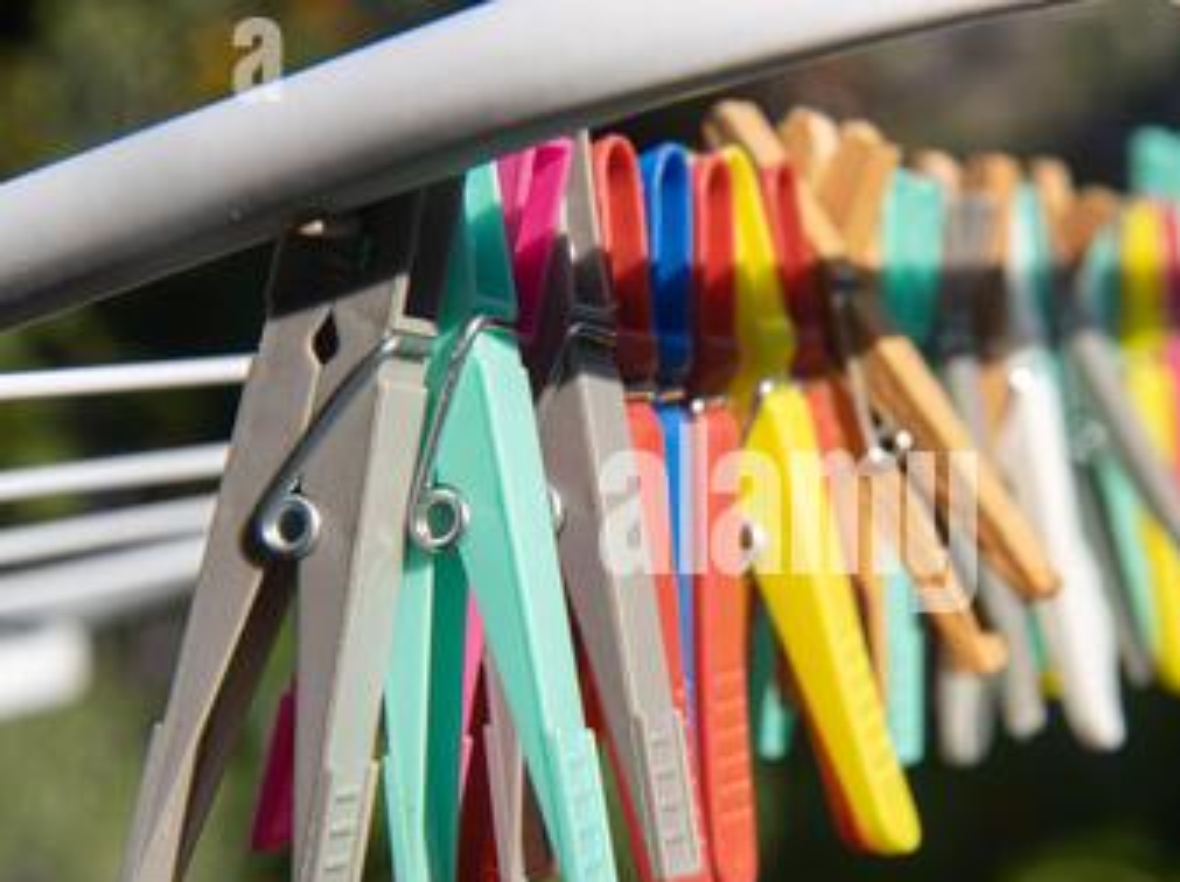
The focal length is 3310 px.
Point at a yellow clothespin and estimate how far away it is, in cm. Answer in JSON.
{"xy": [810, 547], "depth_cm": 34.9}
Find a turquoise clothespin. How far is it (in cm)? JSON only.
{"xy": [509, 593], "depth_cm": 31.0}
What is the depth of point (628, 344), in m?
0.339
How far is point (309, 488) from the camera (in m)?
0.307
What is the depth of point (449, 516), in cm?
31.3
